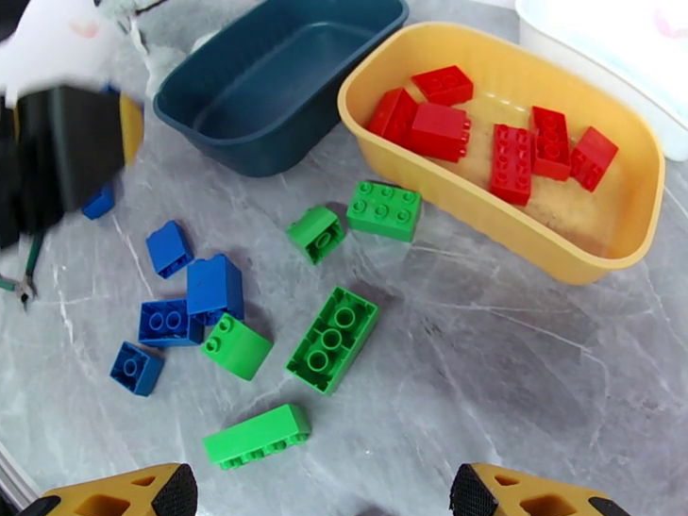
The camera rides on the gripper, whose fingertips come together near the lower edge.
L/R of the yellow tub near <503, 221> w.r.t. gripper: Right.
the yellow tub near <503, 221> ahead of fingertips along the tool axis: 16.1 centimeters.
